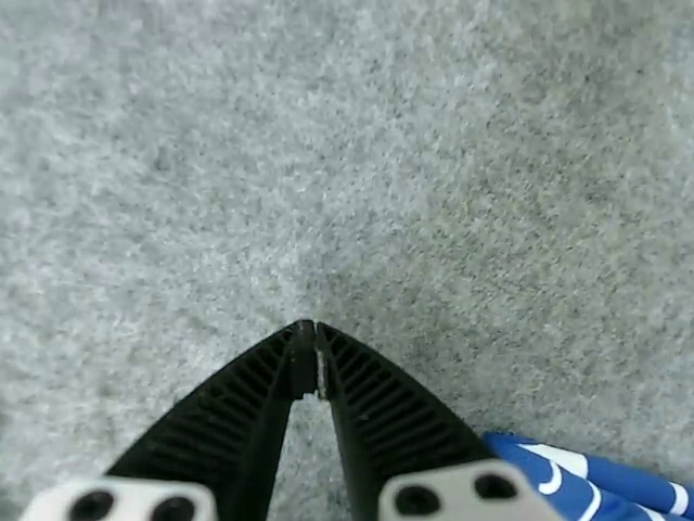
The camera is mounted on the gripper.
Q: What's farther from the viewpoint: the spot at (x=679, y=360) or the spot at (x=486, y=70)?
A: spot at (x=679, y=360)
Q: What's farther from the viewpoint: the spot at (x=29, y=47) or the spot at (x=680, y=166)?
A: spot at (x=680, y=166)
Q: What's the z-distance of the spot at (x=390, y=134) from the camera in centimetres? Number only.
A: 12.7
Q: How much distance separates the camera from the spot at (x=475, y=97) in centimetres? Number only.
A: 12.8
